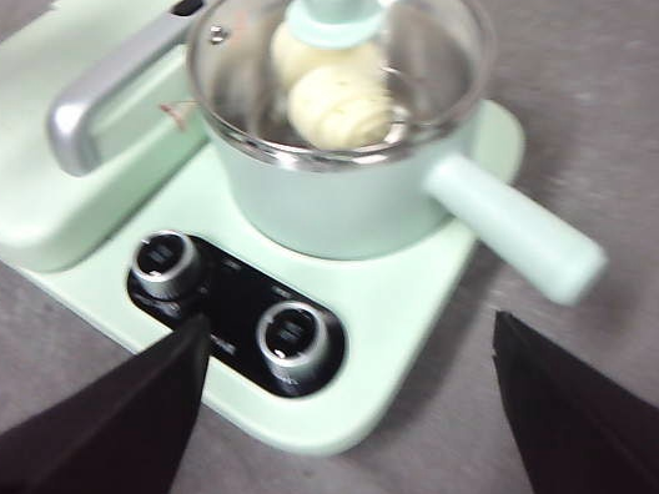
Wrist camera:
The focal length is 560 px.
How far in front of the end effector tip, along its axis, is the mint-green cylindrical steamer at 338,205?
14.9cm ahead.
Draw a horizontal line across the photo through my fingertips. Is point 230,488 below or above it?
Point 230,488 appears below the fingertips in the photo.
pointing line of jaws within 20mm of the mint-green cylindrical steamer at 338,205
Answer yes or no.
No.
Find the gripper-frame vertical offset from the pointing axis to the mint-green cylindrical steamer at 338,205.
It's 3.0cm down.
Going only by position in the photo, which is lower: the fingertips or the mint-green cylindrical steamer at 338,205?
In the photo, the fingertips appear lower than the mint-green cylindrical steamer at 338,205.
